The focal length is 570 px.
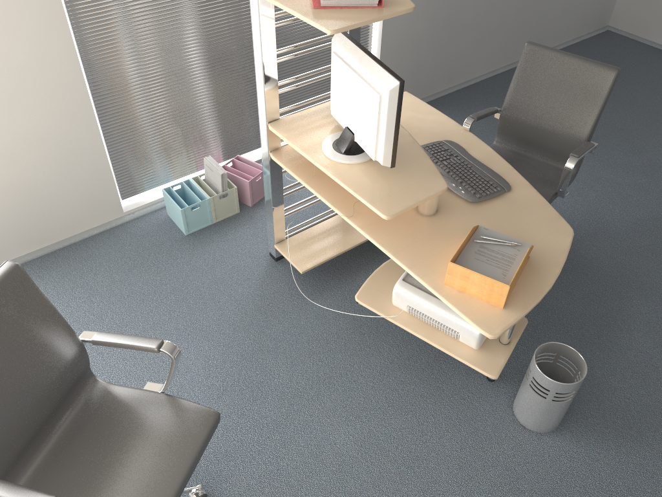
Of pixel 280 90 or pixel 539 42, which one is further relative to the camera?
pixel 539 42

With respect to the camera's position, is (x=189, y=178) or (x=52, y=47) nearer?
(x=52, y=47)

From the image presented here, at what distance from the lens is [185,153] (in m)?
3.57

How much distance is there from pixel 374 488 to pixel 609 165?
290 centimetres

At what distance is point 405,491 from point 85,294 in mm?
1906

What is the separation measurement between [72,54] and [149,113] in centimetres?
57

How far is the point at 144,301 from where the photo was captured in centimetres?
300

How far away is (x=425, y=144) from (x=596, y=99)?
2.92 feet

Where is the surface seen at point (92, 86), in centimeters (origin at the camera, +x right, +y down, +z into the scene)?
(-124, -84, 299)

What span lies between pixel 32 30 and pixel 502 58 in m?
3.77

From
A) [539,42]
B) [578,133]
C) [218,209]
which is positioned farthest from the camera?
[539,42]

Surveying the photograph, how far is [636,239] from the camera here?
135 inches

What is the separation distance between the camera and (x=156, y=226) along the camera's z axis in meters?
3.44

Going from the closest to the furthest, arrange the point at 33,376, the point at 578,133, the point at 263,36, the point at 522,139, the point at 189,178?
the point at 33,376 < the point at 263,36 < the point at 578,133 < the point at 522,139 < the point at 189,178

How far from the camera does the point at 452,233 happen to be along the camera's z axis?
2328mm

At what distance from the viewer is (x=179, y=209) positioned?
3.27 metres

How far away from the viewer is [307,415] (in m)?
2.53

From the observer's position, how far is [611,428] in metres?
2.51

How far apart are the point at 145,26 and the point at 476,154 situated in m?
1.83

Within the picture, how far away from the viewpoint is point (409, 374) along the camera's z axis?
8.85ft

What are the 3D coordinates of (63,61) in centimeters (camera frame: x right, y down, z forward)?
(-129, -90, 277)

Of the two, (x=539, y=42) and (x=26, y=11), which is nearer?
(x=26, y=11)

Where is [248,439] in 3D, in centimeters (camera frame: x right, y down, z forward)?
(-35, 81, 244)
